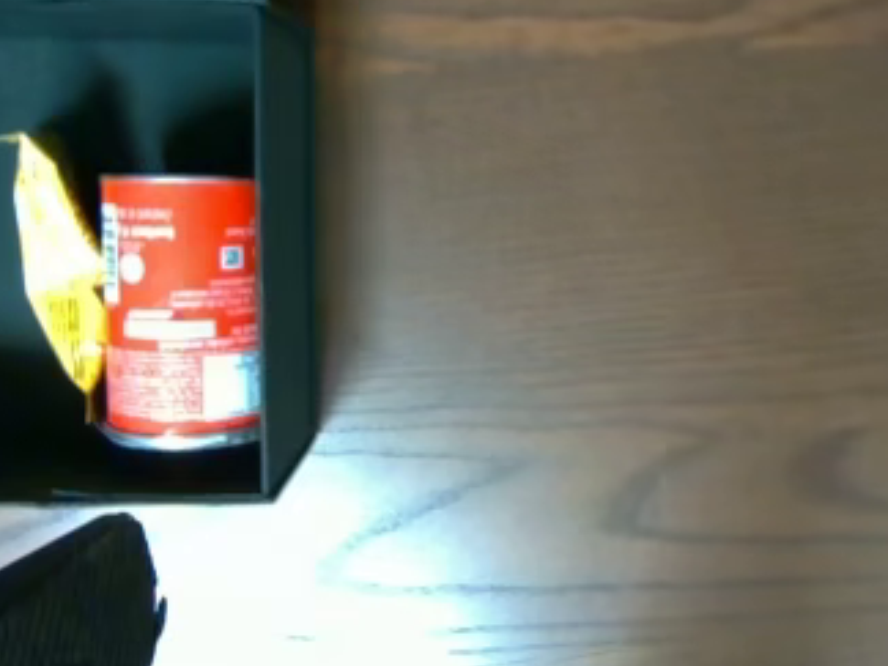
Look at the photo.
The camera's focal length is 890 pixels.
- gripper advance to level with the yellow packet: 9 inches
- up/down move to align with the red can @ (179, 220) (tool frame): down by 2 inches
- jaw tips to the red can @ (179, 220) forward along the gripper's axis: 9 inches
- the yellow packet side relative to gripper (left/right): left
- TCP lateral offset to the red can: left by 6 inches
